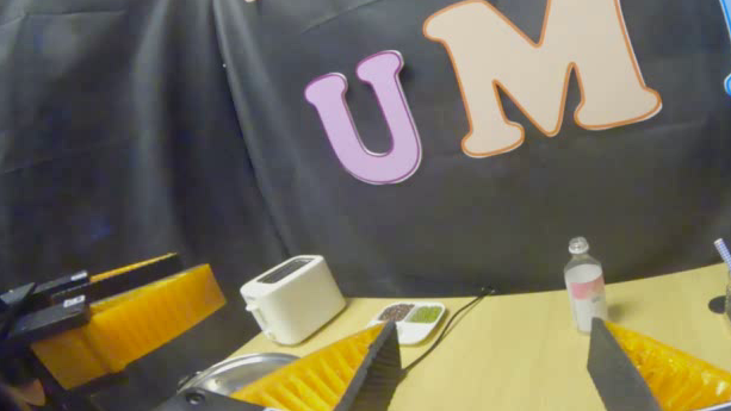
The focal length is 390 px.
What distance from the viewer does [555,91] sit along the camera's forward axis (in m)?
0.559

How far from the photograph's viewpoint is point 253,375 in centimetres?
58.5

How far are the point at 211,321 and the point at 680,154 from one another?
3.555 ft

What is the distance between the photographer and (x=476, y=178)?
2.337ft

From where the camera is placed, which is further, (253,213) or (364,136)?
(253,213)

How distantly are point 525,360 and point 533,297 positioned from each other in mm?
201

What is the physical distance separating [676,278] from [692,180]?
22.6 centimetres

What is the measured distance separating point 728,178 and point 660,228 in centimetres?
17.1

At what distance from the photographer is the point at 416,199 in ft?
2.653

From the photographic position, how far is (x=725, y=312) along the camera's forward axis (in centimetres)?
38.9

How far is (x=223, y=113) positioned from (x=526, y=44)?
2.874 feet

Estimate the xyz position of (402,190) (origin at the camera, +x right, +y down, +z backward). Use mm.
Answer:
(79, -37, -820)

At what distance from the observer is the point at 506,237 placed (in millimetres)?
729

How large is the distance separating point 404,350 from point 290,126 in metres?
0.643

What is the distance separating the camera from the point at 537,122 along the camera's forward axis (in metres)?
0.600

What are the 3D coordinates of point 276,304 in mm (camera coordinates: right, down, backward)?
(-196, 227, -758)

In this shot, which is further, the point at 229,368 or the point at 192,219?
the point at 192,219

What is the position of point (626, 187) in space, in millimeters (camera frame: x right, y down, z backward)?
(451, -28, -556)

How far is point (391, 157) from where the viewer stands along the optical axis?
2.630 feet

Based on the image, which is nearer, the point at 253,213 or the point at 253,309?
the point at 253,309

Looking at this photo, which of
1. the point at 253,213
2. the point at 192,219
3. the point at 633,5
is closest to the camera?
the point at 633,5

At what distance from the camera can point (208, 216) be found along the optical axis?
1007 millimetres

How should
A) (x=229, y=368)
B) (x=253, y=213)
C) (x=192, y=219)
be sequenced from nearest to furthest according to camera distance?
(x=229, y=368)
(x=192, y=219)
(x=253, y=213)
